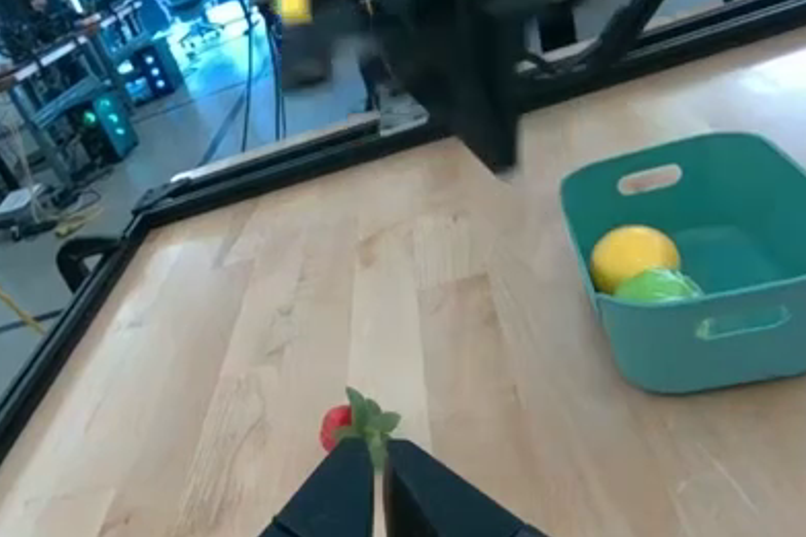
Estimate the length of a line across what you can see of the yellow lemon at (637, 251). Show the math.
Real span ≈ 4.1 cm
Edges: (591, 269), (670, 239)
Span in the image = sqrt((670 - 591)^2 + (269 - 239)^2) = 85 px
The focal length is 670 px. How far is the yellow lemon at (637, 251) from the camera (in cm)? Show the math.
Depth = focal length * real span / span in the image = 670 * 4.1 / 85 = 32.3 cm
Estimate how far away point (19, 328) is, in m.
3.031
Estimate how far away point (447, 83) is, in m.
0.321
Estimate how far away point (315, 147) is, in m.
0.740
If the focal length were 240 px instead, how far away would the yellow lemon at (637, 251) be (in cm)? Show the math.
Depth = focal length * real span / span in the image = 240 * 4.1 / 85 = 11.6 cm
